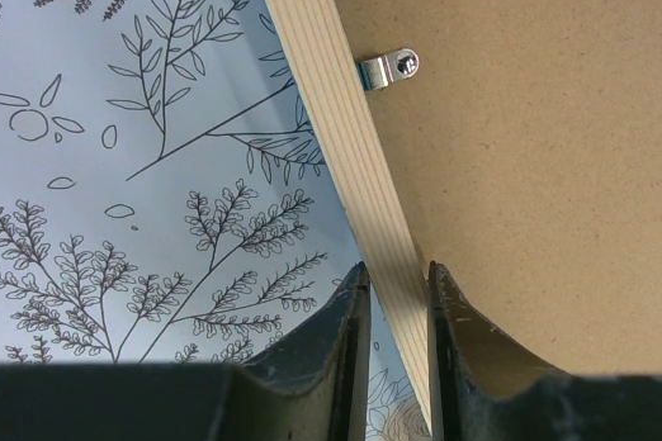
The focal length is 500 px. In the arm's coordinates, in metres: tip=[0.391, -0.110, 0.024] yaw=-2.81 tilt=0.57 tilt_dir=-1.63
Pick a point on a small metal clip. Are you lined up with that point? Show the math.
Small metal clip: at (393, 66)
Going straight down, the gripper lands at: (399, 278)
Gap right in the picture ≈ -0.001 m
Gap up in the picture ≈ 0.062 m
Picture right, in the arm's axes = (cos(yaw), sin(yaw)) = (cos(-2.81), sin(-2.81)) = (-0.946, -0.326)
Picture up, in the arm's axes = (-sin(yaw), cos(yaw)) = (0.326, -0.946)
Move = gap right · picture right + gap up · picture up = -0.001 · (-0.946, -0.326) + 0.062 · (0.326, -0.946) = (0.021, -0.058) m
Goal = tip + move = (0.391, -0.110) + (0.021, -0.058) = (0.412, -0.168) m
Distance to move = √(0.021² + (-0.058)²) = 0.062 m
Lined up (within 0.02 m)? 0.062 ≥ 0.02, so no
